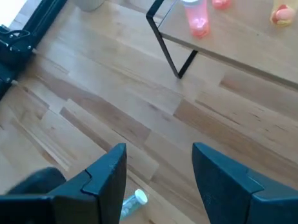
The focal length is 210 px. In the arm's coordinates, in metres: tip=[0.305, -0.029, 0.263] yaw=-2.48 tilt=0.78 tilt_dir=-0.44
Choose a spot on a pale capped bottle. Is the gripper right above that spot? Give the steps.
Pale capped bottle: at (133, 200)
Where the gripper would land: (216, 173)
Offset right in the image ≈ -0.147 m
Offset up in the image ≈ -0.045 m
Image right, in the arm's axes = (cos(yaw), sin(yaw)) = (cos(-2.48), sin(-2.48)) = (-0.789, -0.614)
Image up, in the arm's axes = (-sin(yaw), cos(yaw)) = (0.614, -0.789)
Move = offset right · image right + offset up · image up = -0.147 · (-0.789, -0.614) + (-0.045) · (0.614, -0.789) = (0.088, 0.126) m
Target = tip + move = (0.305, -0.029) + (0.088, 0.126) = (0.393, 0.097) m
Length of the move = √(0.088² + 0.126²) = 0.154 m
Lined up (within 0.02 m)? 0.154 ≥ 0.02, so no
